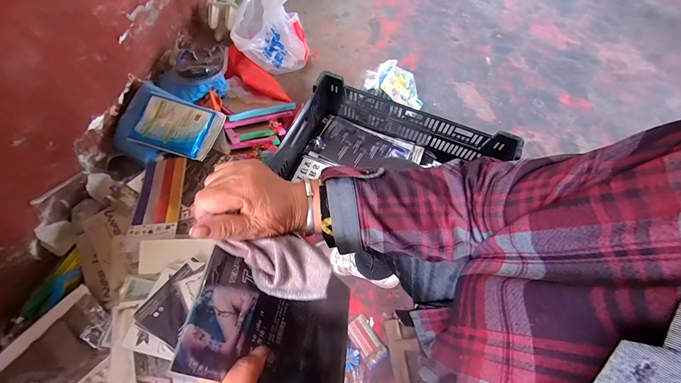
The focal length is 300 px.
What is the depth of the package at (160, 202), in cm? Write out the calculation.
Opposite edges: (170, 158), (151, 235)
True size ~ 19.1 cm
Apparent size = sqrt((170 - 151)**2 + (235 - 158)**2) = 79 px
Depth = focal length * true size / apparent size = 300 * 19.1 / 79 = 72.5 cm
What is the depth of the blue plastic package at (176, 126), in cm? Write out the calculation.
Opposite edges: (141, 115), (215, 139)
True size ~ 20.9 cm
Apparent size = sqrt((215 - 141)**2 + (139 - 115)**2) = 78 px
Depth = focal length * true size / apparent size = 300 * 20.9 / 78 = 80.4 cm
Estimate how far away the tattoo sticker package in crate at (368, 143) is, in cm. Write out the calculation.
Opposite edges: (322, 129), (411, 161)
True size ~ 30.0 cm
Apparent size = sqrt((411 - 322)**2 + (161 - 129)**2) = 95 px
Depth = focal length * true size / apparent size = 300 * 30.0 / 95 = 94.7 cm
